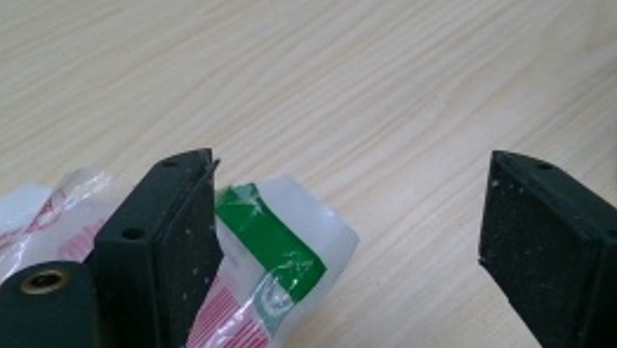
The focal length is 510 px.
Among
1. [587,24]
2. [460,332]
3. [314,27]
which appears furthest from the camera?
[314,27]

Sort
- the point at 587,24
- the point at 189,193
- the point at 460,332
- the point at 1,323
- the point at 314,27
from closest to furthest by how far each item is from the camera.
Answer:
the point at 1,323 → the point at 189,193 → the point at 460,332 → the point at 587,24 → the point at 314,27

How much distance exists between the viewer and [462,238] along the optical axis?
0.637ft

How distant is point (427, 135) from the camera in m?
0.230

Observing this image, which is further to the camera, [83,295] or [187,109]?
[187,109]

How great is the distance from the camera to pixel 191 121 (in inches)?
10.36

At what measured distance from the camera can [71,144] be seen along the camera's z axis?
267 millimetres

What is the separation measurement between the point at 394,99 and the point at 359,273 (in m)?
0.096

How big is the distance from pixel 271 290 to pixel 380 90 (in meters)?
0.158

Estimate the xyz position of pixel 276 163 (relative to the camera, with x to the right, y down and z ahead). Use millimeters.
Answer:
(-14, -5, 235)

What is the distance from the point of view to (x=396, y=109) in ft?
0.802

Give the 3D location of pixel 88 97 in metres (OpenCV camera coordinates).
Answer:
(-0.125, -0.043, 0.291)

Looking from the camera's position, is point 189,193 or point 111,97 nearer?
point 189,193

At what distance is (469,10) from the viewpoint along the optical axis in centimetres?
28.4

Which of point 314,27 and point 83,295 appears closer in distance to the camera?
point 83,295

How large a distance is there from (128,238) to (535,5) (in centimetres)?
27.4

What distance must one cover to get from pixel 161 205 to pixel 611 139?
0.202 m

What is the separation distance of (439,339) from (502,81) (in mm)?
135

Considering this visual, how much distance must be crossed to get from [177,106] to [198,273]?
199mm

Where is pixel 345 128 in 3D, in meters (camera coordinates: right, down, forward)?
(0.017, -0.022, 0.242)

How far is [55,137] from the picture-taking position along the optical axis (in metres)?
0.273

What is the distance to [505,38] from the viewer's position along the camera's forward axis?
0.264m

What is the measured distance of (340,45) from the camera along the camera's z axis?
283 mm
